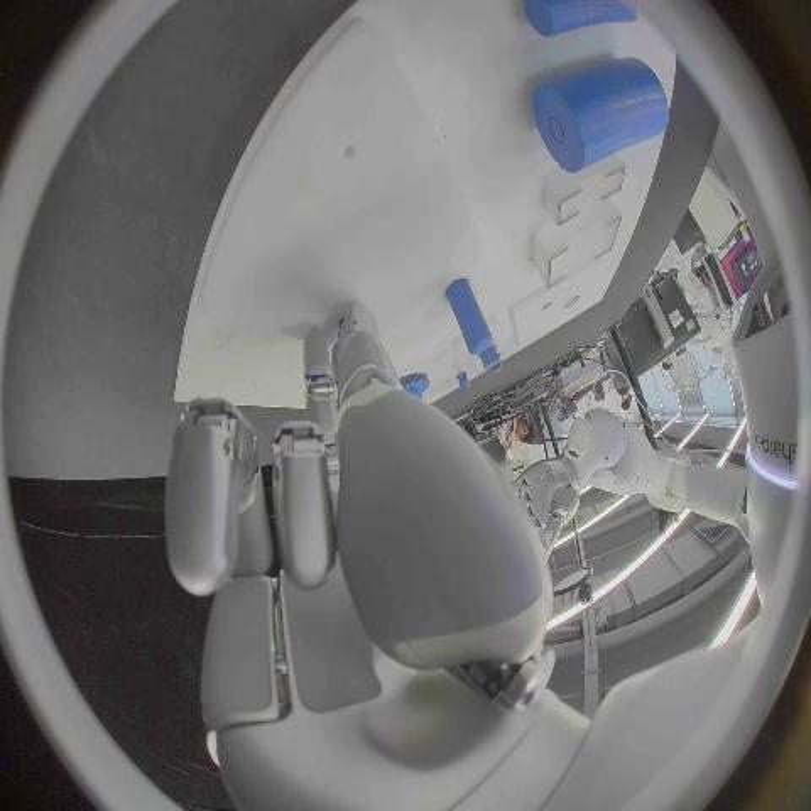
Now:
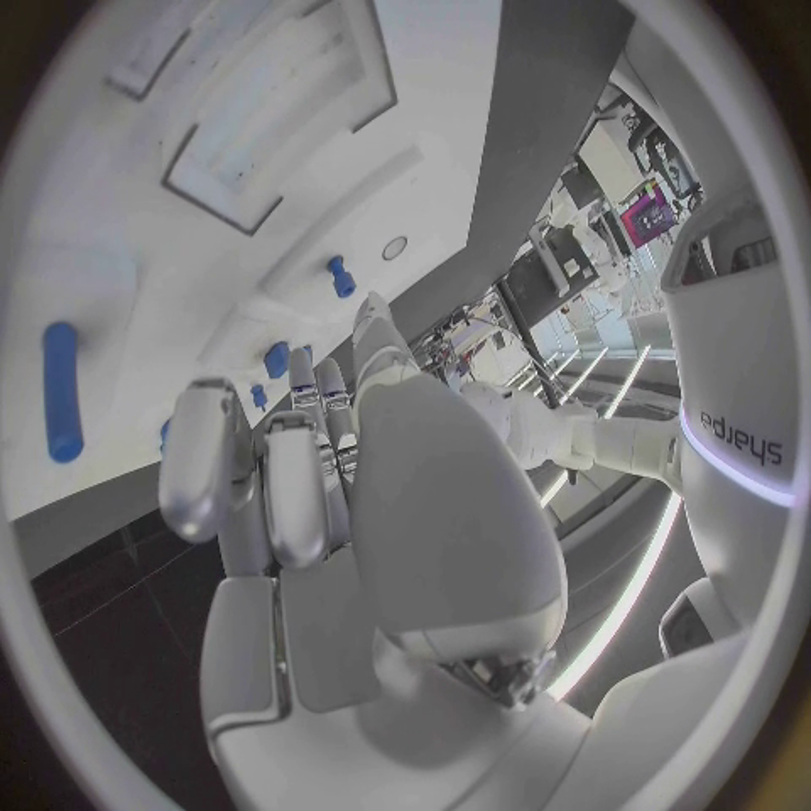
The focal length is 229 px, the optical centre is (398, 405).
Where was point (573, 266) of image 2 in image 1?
[677, 317]
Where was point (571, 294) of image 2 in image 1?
[675, 347]
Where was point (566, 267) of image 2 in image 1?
[671, 318]
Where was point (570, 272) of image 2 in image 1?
[674, 323]
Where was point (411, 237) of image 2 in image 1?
[578, 293]
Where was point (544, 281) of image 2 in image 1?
[650, 330]
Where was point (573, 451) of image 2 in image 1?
[668, 492]
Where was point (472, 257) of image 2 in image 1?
[605, 306]
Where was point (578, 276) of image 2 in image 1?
[682, 327]
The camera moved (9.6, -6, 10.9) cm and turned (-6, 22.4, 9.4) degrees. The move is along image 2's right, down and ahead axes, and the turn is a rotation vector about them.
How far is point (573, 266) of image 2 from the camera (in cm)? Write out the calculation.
In image 1: (677, 317)
Lens distortion: too large to triangulate
Depth by eye ≈ 99.0 cm
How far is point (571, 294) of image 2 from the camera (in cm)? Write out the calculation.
In image 1: (675, 347)
Lens distortion: too large to triangulate
Depth by eye ≈ 100.5 cm
